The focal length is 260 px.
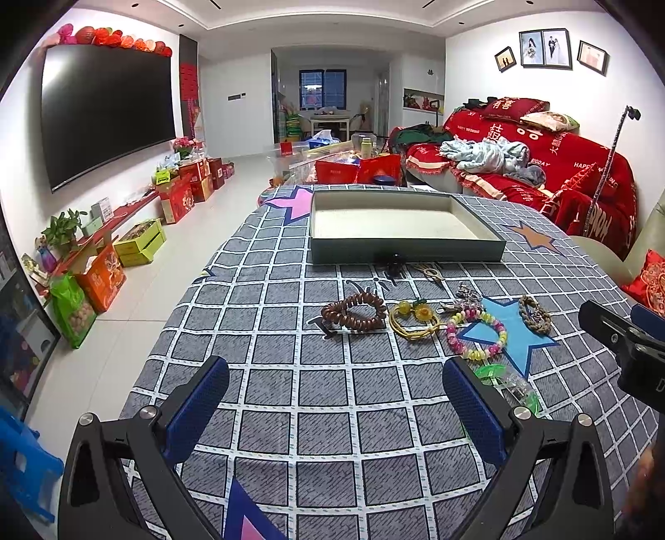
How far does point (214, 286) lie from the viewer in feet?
0.952

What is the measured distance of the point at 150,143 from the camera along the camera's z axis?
5.802 ft

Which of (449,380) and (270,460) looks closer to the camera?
(449,380)

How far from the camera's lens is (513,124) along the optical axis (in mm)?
1493

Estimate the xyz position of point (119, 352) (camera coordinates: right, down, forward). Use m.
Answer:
(-0.979, 0.308, 0.825)

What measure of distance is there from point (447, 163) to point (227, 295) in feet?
6.337

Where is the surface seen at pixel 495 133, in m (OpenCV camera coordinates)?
(1.482, -1.399, 1.735)

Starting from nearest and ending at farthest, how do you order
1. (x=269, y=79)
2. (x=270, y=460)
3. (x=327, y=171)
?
(x=270, y=460) < (x=327, y=171) < (x=269, y=79)

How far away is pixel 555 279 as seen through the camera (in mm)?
305

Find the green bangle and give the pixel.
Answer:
[513,384]

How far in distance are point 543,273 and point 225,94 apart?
5.238 m

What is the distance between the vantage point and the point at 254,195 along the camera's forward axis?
2370mm

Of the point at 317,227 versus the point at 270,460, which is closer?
the point at 270,460

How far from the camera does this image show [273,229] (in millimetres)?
413

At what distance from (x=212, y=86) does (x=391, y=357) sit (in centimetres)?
535.4

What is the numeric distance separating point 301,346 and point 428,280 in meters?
0.176

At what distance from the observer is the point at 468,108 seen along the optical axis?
215.6cm

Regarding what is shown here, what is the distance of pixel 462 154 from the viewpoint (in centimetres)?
149.0
